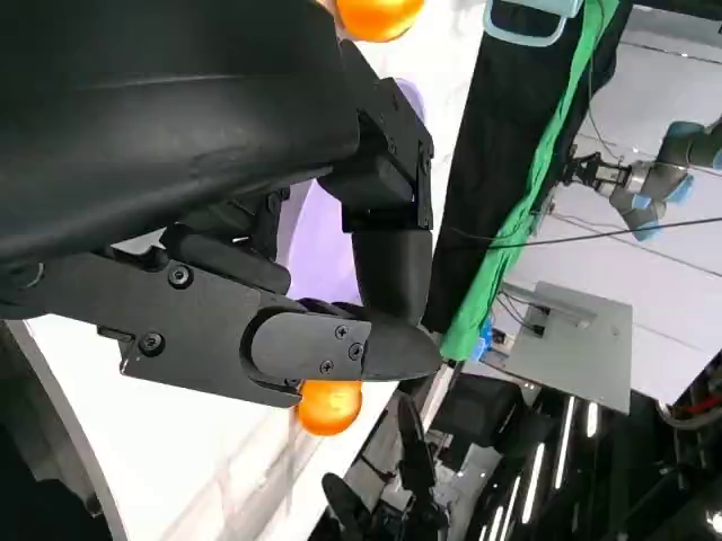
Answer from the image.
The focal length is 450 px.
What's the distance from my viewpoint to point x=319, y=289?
The distance between the lens and point x=319, y=289 is 34.1 cm.
